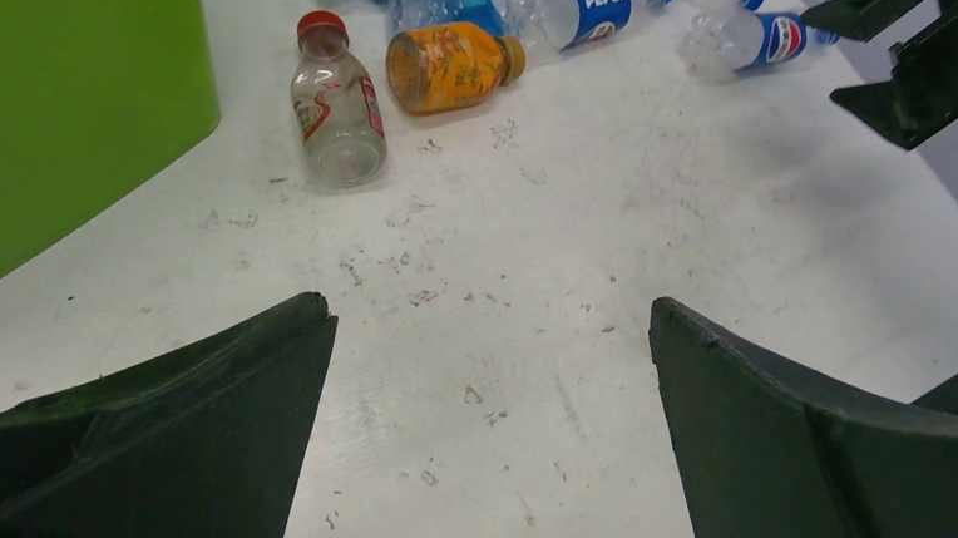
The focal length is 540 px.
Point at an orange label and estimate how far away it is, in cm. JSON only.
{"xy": [463, 54], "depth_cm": 43.8}
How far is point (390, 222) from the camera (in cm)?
41.6
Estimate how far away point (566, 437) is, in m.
0.381
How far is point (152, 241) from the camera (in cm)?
36.1
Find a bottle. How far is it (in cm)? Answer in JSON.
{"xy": [334, 93], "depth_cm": 39.1}
